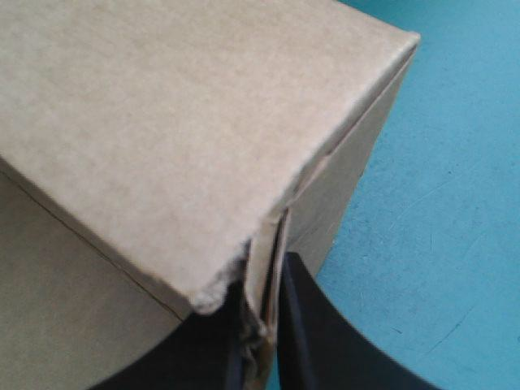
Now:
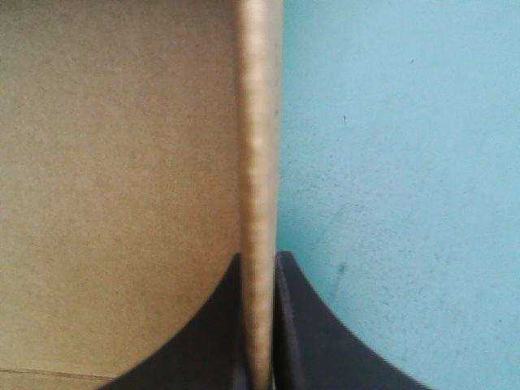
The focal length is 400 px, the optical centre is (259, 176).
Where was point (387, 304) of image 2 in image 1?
out of view
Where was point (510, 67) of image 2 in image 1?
out of view
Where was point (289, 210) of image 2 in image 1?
[507, 226]
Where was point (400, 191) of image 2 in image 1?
out of view
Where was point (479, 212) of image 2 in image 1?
out of view
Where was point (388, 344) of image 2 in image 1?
out of view
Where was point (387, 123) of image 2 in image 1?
out of view
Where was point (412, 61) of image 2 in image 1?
out of view
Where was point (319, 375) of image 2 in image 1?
on the gripper
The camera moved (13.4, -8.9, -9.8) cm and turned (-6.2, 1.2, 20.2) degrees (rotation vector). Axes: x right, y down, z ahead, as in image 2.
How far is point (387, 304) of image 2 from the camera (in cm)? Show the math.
Match in image 1: out of view, so can't triangulate
Depth by eye ≈ 35.1 cm
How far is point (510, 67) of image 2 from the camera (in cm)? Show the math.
Match in image 1: out of view, so can't triangulate
Depth by eye ≈ 39.5 cm
